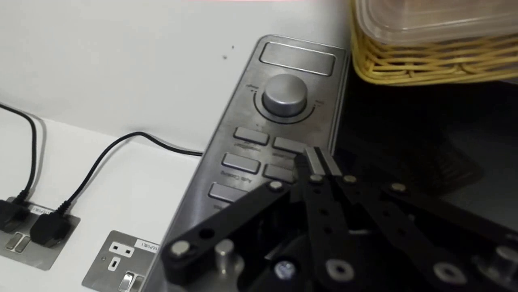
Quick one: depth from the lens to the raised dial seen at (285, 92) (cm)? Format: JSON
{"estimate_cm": 19.5}

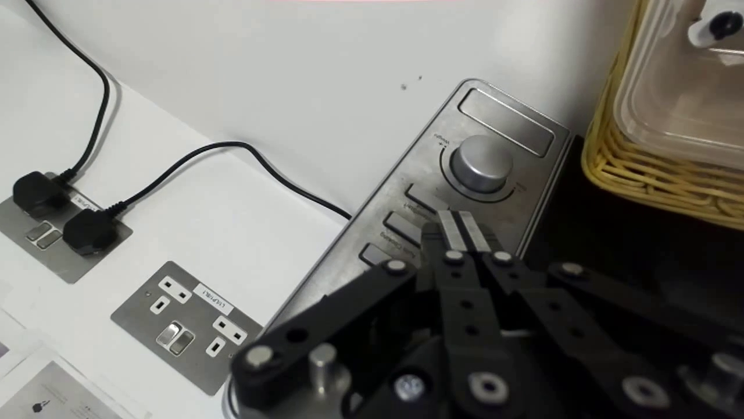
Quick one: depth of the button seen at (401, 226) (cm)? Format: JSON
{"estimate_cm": 19.4}

